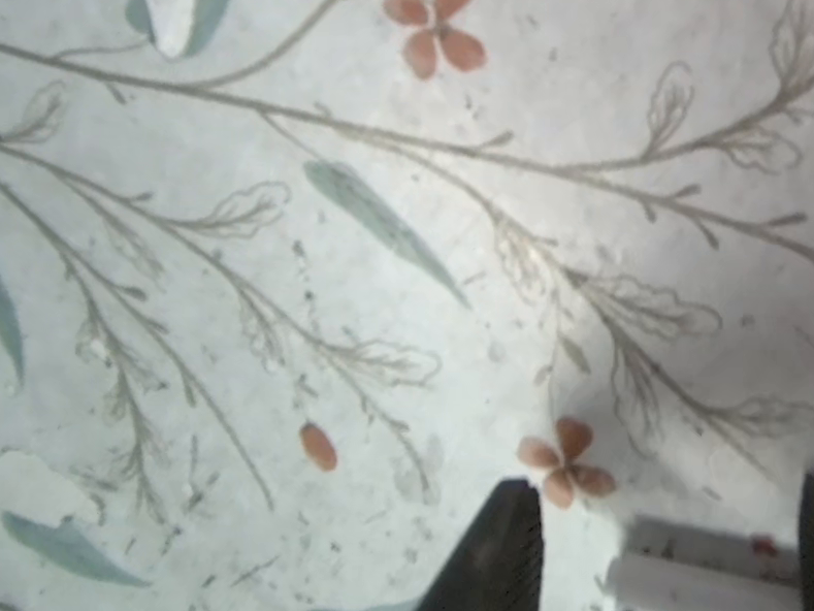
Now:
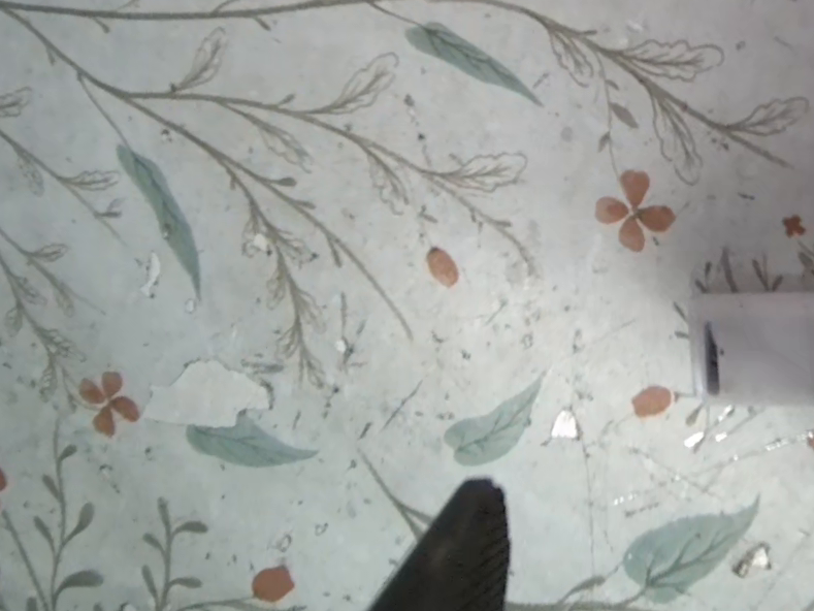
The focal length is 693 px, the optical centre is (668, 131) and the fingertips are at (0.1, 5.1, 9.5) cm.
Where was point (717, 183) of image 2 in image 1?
[678, 467]
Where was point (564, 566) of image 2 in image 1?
out of view
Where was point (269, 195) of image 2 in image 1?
[113, 301]
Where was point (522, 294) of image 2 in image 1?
[412, 507]
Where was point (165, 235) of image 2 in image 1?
out of view
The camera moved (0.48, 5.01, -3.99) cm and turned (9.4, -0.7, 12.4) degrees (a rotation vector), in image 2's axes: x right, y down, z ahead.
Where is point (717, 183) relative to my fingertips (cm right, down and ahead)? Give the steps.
Match in image 1: (678, 467)
Lens distortion: small
Corrected for the turn = (678, 467) rotated by (-9.4, 0.7, -12.4) degrees = (780, 608)
Parallax in y = 608 − 183 = 425 px
Pixels from centre = 608 − 131 = 477 px
Depth = (focal length × move down − pixels from centre × move ahead) ÷ parallax = (693 × 5.01 − 477 × (-3.99)) ÷ 425 = (3471.93 − (-1903.23)) ÷ 425 = 5375.16 ÷ 425 = 12.6 cm
Right of the camera = (x − centre x) × depth ÷ focal length = (717 − 668) × 12.6 ÷ 693 = 0.9 cm
Down from the camera = (y − centre y) × depth ÷ focal length = (183 − 131) × 12.6 ÷ 693 = 0.9 cm
From the fingertips = (right, down, depth) − fingertips = (0.9, 0.9, 12.6) − (0.1, 5.1, 9.5) = (0.8, -4.2, 3.1) cm
Would the fingertips close on that exact spot? no
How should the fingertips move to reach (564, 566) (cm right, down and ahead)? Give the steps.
Match in image 1: out of view, so can't triangulate
Depth by eye ≈ 14.5 cm
Right of the camera ≈ -2.2 cm
Down from the camera ≈ 8.5 cm
From the fingertips = (right, down, depth) − fingertips = (-2.2, 8.5, 14.5) − (0.1, 5.1, 9.5) = (-2.3, 3.4, 5.0) cm
Would the fingertips close on that exact spot? no
